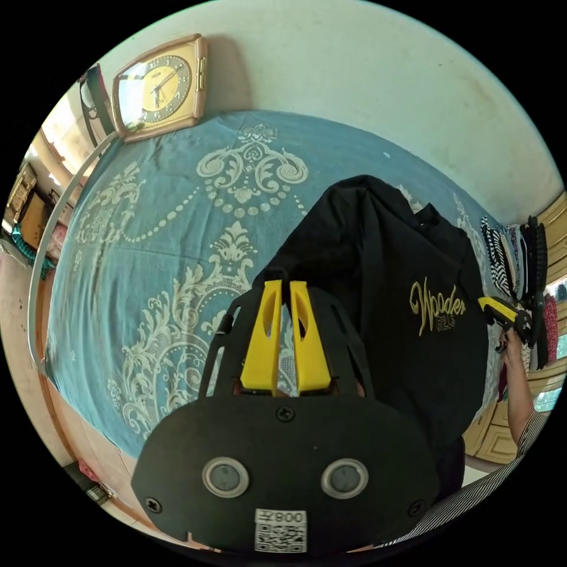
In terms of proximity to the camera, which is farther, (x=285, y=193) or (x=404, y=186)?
(x=404, y=186)

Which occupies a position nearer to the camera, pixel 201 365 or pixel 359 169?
pixel 201 365

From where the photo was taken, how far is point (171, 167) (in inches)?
10.80

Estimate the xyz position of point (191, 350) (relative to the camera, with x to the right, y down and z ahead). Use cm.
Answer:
(-14.0, 9.2, 21.0)

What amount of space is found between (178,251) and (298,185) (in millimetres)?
252

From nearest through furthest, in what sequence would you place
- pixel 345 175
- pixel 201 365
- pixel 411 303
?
pixel 201 365, pixel 411 303, pixel 345 175

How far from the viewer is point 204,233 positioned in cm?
25.0

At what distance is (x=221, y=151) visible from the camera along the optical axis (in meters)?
0.29

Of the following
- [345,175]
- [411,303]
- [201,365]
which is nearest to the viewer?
[201,365]

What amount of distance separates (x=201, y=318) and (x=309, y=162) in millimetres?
380

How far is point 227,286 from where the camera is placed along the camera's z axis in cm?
23.8

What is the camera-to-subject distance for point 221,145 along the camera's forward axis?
0.981 feet

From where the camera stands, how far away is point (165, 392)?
0.19m

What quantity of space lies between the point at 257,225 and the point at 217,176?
156 millimetres

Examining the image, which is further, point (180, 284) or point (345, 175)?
point (345, 175)

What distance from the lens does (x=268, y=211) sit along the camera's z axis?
10.68 inches

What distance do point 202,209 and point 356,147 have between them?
44.2 centimetres

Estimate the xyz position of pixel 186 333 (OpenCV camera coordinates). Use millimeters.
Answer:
(-148, 68, 214)

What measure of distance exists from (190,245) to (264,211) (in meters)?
0.14

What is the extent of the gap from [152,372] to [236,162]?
0.43 meters

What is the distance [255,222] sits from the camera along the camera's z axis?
0.867ft

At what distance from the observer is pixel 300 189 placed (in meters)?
0.29

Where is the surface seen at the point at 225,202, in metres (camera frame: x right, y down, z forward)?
(-0.111, -0.155, 0.267)
